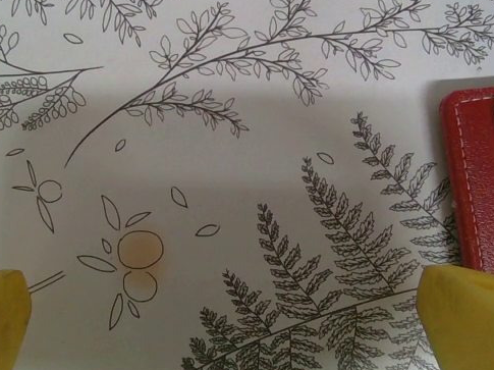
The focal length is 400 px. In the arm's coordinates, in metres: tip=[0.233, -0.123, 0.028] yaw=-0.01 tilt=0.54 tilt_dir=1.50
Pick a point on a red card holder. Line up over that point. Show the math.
Red card holder: pixel (471, 126)
Where the gripper would land: (222, 268)
Gap right in the picture ≈ 0.069 m
Gap up in the picture ≈ 0.038 m
Picture right, in the arm's axes = (cos(yaw), sin(yaw)) = (cos(-0.01), sin(-0.01)) = (1.000, -0.010)
Picture up, in the arm's axes = (-sin(yaw), cos(yaw)) = (0.010, 1.000)
Move = gap right · picture right + gap up · picture up = 0.069 · (1.000, -0.010) + 0.038 · (0.010, 1.000) = (0.069, 0.037) m
Goal = tip + move = (0.233, -0.123) + (0.069, 0.037) = (0.302, -0.086) m
Distance to move = √(0.069² + 0.037²) = 0.078 m
Lined up before the move (within 0.02 m)? 0.078 ≥ 0.02, so no
